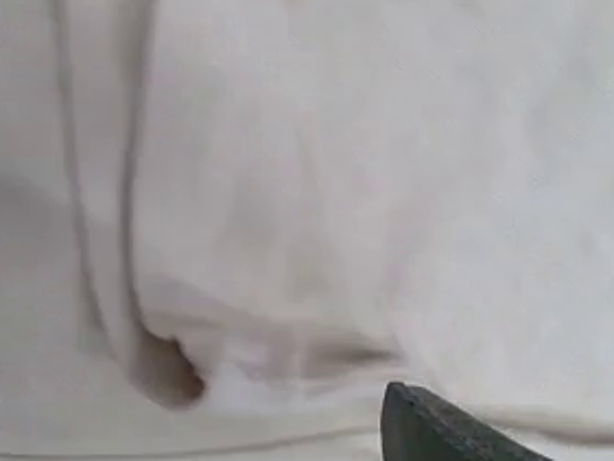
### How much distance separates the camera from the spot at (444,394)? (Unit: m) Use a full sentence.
In camera coordinates, the spot at (444,394) has a depth of 0.260 m.

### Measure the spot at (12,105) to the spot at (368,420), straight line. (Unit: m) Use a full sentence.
The spot at (368,420) lies at a distance from the spot at (12,105) of about 0.134 m.

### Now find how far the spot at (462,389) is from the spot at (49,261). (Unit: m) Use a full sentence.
The segment joining the spot at (49,261) and the spot at (462,389) has a length of 0.131 m.

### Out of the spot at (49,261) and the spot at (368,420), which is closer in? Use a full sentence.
Depth-wise, of the spot at (49,261) and the spot at (368,420), the nearer is the spot at (49,261).

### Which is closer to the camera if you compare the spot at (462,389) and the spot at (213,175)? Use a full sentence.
When the spot at (462,389) and the spot at (213,175) are compared by distance to the camera, the closer is the spot at (213,175).

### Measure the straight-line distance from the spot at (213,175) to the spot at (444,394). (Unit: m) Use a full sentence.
The actual distance between the spot at (213,175) and the spot at (444,394) is close to 0.102 m.

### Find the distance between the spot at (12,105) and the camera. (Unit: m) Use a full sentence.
The camera sees the spot at (12,105) at a depth of 0.187 m.

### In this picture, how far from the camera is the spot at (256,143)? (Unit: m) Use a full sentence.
The distance from the camera to the spot at (256,143) is 0.214 m.

